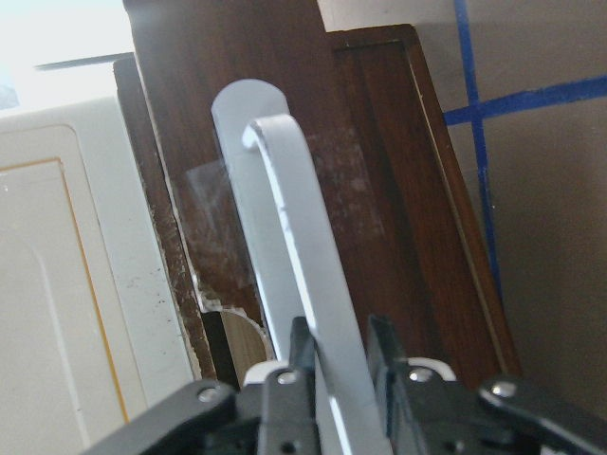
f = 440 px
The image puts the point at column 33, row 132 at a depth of 25 cm.
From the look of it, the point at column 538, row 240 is 27 cm from the camera.
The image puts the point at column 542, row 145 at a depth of 24 cm.
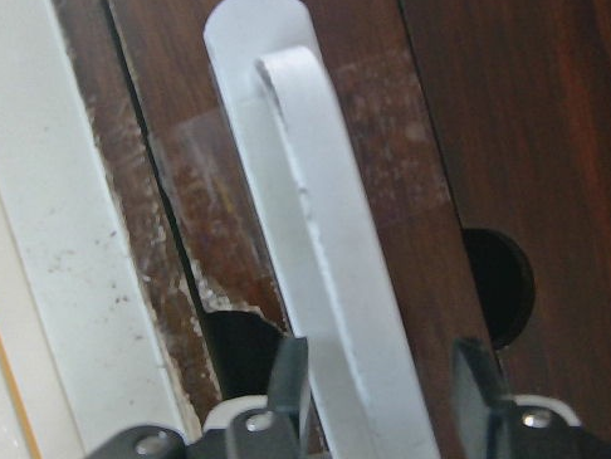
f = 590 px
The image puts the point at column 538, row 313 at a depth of 18 cm.
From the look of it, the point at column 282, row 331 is 17 cm from the camera.
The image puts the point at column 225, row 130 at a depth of 16 cm.
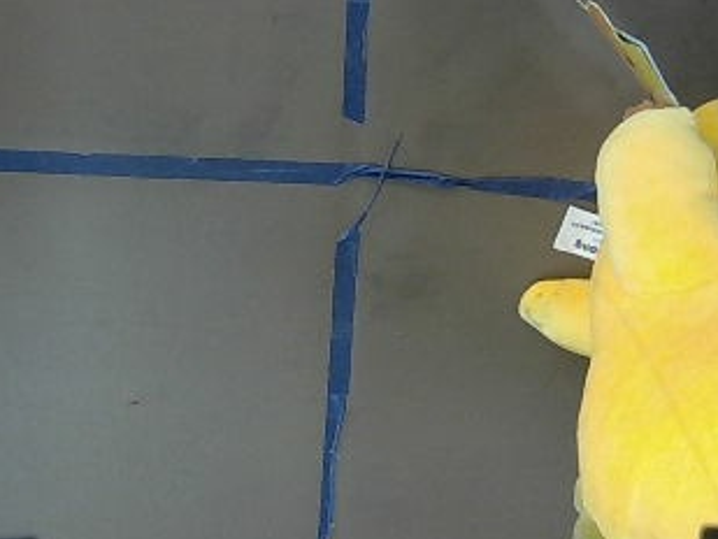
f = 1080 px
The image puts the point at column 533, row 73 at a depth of 47 cm.
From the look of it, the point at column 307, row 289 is 48 cm from the camera.
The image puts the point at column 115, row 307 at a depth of 48 cm.
